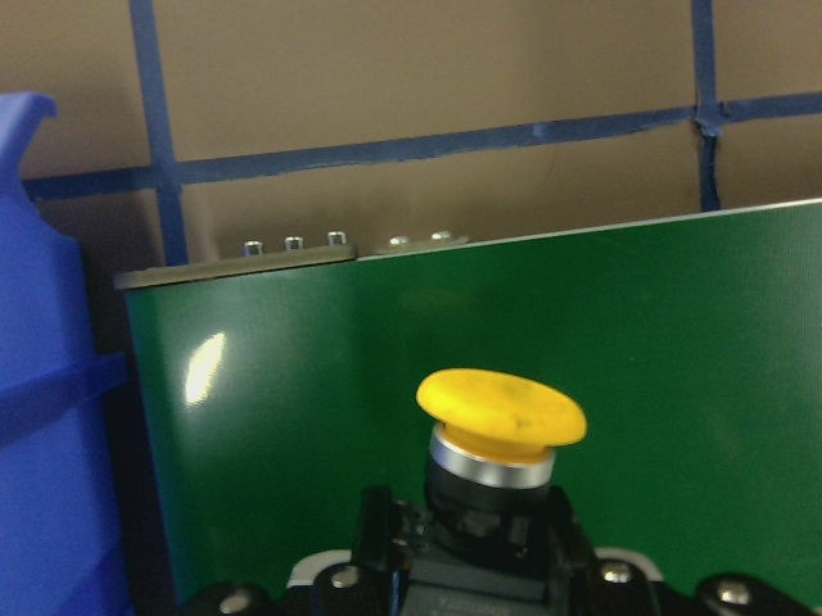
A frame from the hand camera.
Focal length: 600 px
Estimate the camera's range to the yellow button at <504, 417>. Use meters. 0.135 m from the camera.
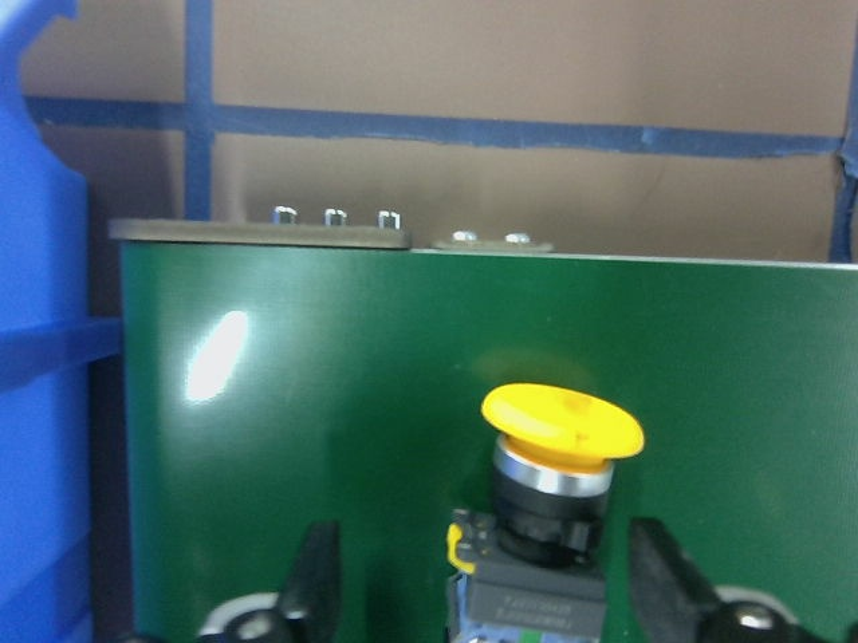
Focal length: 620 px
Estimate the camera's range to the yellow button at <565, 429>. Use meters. 0.153 m from the camera.
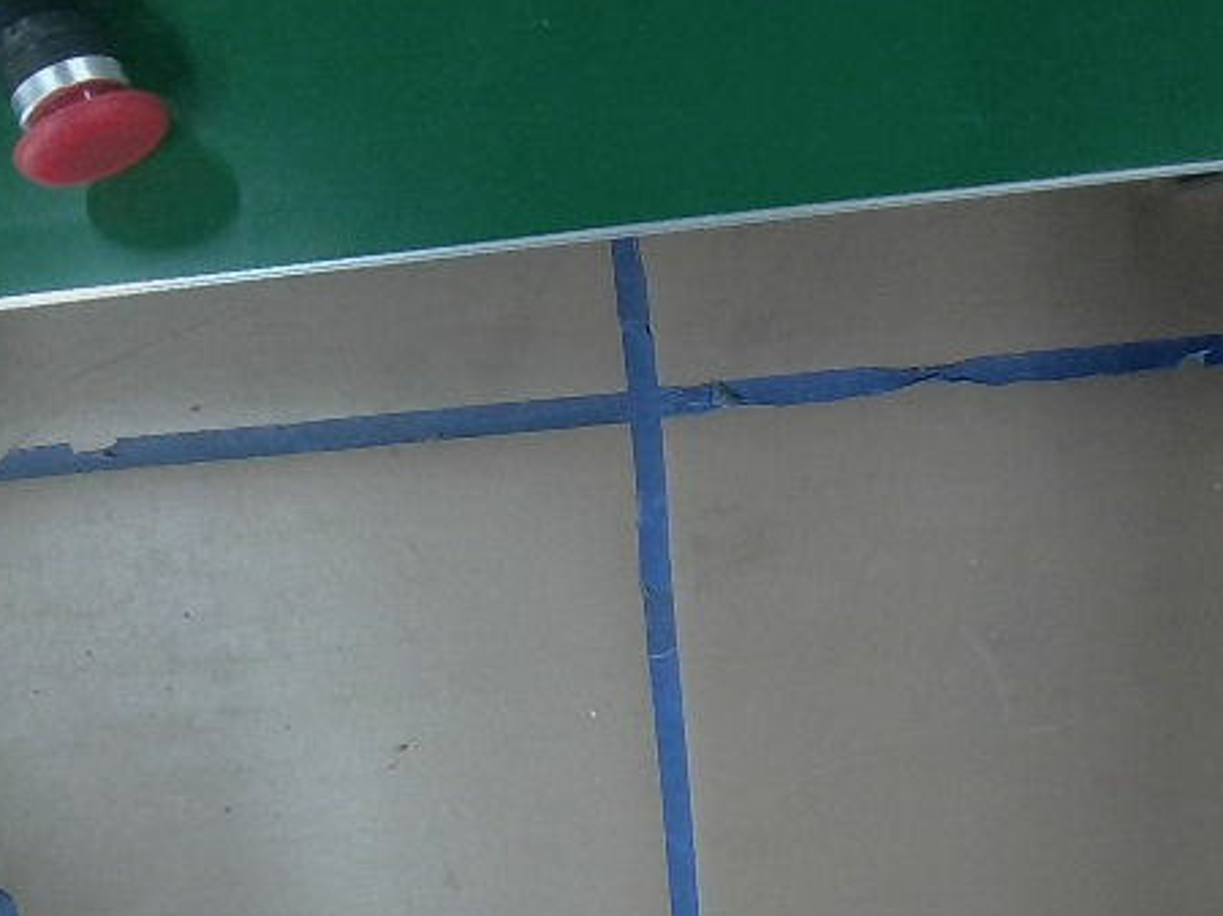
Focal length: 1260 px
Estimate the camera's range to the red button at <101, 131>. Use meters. 0.312 m from the camera.
